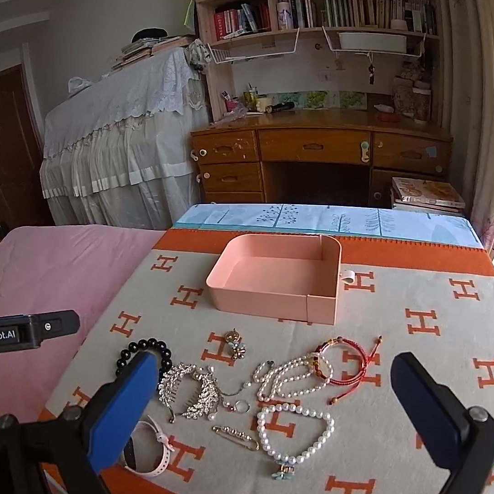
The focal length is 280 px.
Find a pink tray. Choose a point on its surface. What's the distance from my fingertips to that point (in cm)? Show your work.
Where the fingertips would meet: pixel (277, 349), depth ≈ 12.9 cm
Pink tray: pixel (279, 276), depth ≈ 42.8 cm
Forward = object depth − fingertip depth = 42.8 − 12.9 = 29.9 cm
Right of the fingertips ≈ 0.7 cm
Down from the fingertips ≈ -3.1 cm
Straight-line distance = √(forward² + right² + down²) = √(29.9² + 0.7² + (-3.1)²) = 30.1 cm
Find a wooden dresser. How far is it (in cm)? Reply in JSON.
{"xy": [343, 157], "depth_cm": 107.5}
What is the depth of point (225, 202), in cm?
140.9
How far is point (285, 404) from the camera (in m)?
0.269
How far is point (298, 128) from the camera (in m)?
1.048
